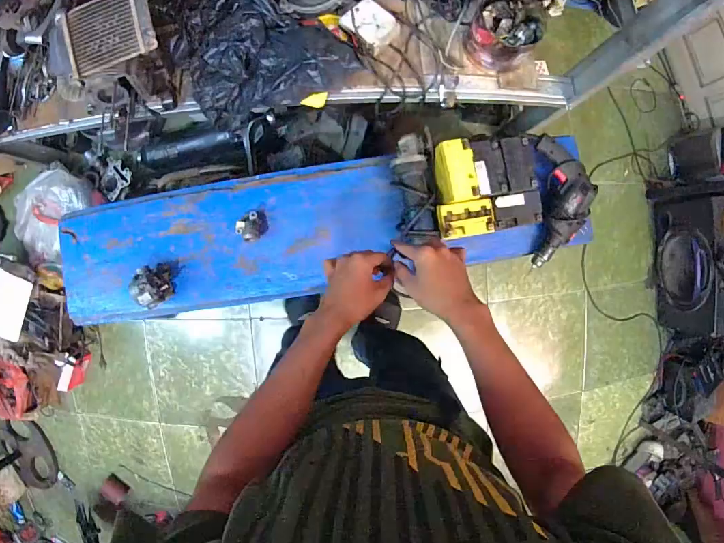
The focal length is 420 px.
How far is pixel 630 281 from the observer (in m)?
1.418

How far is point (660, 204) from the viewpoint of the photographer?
1305mm

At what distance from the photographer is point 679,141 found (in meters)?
1.367

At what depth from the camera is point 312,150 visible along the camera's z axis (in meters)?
1.159

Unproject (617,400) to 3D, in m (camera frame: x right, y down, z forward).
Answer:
(1.016, 0.535, 1.406)

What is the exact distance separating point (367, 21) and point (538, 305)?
3.576ft

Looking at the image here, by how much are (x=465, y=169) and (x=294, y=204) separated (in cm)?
35.6

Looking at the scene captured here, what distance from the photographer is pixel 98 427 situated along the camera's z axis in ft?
4.380

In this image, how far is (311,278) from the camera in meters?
0.883

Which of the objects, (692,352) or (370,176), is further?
(692,352)

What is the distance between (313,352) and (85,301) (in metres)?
0.714

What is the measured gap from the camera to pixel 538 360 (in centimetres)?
140.2

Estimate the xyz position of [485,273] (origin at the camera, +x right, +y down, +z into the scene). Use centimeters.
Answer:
(40.8, 0.9, 135.5)

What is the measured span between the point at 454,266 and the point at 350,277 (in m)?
0.134

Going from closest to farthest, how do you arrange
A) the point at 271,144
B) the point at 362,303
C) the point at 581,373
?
1. the point at 362,303
2. the point at 271,144
3. the point at 581,373

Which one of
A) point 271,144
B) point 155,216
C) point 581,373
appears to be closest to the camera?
point 155,216

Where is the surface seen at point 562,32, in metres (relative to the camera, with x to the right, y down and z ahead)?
(0.816, -0.935, 1.342)

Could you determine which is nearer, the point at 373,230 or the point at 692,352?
the point at 373,230

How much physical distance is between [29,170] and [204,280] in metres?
1.076

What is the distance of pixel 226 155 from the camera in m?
1.224

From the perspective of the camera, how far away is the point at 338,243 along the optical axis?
2.878 feet

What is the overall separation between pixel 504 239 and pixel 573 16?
1.201 meters
